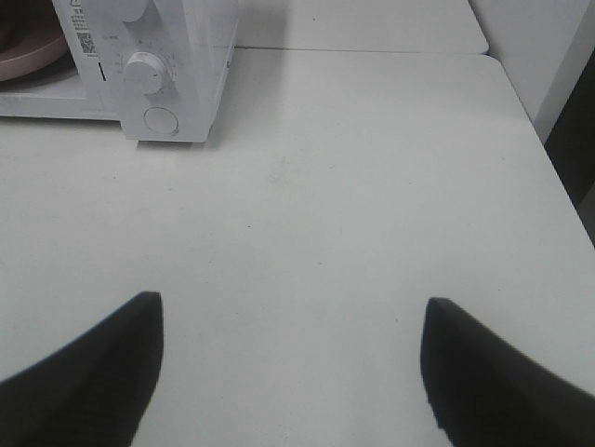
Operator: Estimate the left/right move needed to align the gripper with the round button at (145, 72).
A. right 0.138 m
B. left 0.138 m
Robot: B.
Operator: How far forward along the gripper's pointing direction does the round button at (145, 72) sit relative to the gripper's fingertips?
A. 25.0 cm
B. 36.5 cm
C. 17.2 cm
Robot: B.
